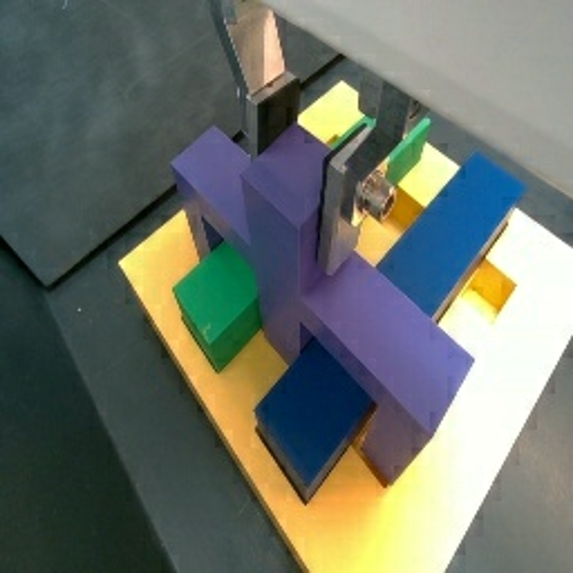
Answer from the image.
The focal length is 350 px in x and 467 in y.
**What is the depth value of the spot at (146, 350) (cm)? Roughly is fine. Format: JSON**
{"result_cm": 27}

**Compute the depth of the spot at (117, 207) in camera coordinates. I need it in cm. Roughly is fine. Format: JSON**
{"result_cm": 32}

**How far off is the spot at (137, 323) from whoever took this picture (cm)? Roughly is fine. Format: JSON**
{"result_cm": 28}

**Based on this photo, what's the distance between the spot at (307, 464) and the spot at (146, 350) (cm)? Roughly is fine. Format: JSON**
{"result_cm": 17}

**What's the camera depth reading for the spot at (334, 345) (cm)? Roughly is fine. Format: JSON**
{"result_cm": 15}

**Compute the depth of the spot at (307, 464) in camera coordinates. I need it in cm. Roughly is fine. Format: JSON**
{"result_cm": 15}

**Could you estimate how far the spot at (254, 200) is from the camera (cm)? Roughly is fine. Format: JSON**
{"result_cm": 13}

